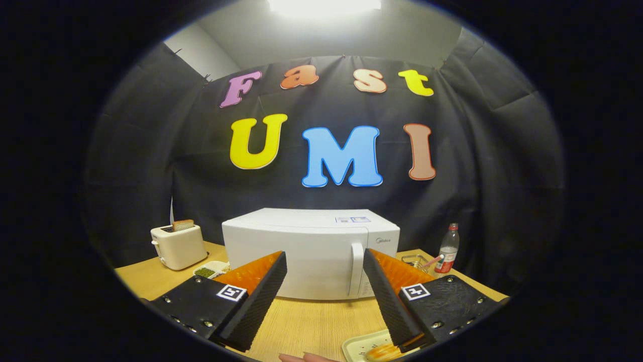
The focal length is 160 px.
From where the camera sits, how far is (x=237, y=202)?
2.276 ft

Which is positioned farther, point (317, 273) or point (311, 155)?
point (311, 155)

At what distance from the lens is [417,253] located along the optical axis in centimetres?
58.4

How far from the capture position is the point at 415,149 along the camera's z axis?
0.65 m

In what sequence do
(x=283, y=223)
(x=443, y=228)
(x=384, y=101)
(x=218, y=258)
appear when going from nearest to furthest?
(x=283, y=223) < (x=218, y=258) < (x=443, y=228) < (x=384, y=101)

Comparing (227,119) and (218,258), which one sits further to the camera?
(227,119)

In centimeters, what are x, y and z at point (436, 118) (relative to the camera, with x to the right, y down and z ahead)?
(58.3, -41.7, 64.7)

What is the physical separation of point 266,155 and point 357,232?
0.58 meters

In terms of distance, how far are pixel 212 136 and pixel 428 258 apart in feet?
4.16

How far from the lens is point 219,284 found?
2.52 inches

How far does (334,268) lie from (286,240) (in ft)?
0.40

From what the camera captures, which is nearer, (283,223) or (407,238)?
(283,223)

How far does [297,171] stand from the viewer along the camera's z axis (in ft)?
2.27

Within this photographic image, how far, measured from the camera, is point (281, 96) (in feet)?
2.41

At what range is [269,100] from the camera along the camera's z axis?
2.420 feet

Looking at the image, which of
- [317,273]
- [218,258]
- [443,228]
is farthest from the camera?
[443,228]

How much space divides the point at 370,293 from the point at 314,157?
60.2cm

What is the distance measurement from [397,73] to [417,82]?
0.14 m

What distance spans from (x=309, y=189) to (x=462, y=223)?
2.494ft

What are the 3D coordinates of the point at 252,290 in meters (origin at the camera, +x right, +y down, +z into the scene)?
(-0.044, 0.071, 0.072)

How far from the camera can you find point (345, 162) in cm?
67.4

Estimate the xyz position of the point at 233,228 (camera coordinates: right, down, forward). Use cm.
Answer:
(-20.4, 10.3, 31.3)

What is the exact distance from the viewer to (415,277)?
8.3 cm
